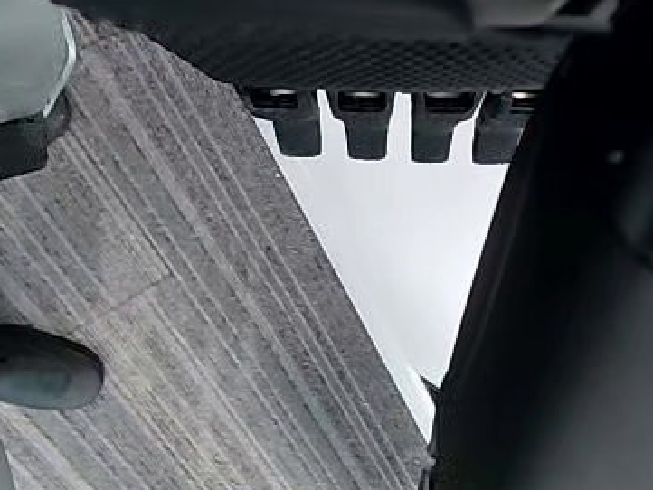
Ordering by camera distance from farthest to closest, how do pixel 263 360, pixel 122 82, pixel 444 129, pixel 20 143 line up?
pixel 263 360 → pixel 122 82 → pixel 20 143 → pixel 444 129

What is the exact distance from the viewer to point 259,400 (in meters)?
0.63

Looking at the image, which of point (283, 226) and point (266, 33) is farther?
point (283, 226)

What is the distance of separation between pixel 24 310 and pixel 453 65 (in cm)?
56.4

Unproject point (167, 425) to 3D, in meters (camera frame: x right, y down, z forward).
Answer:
(-0.169, 0.196, 0.604)

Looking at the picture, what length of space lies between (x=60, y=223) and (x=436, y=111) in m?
0.50

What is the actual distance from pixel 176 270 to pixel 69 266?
95 mm

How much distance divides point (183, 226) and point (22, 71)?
0.36 meters

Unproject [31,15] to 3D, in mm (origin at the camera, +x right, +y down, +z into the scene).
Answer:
(-103, -81, 204)

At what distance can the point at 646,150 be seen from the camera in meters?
0.03

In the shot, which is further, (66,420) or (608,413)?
(66,420)

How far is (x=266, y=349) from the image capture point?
0.63m

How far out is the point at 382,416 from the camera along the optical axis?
69.8cm

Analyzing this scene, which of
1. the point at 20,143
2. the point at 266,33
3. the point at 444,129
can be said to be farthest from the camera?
the point at 20,143

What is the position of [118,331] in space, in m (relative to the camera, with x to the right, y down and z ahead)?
(-0.207, 0.088, 0.571)

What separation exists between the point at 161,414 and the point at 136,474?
0.227 feet

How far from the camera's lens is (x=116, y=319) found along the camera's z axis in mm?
569

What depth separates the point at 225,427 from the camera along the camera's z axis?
24.62 inches

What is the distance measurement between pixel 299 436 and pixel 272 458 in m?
0.04

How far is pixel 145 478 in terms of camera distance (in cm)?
60.6

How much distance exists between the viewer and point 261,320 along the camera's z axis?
618 millimetres

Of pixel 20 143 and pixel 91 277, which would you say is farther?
pixel 91 277

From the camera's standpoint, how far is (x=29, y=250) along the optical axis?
0.53 m
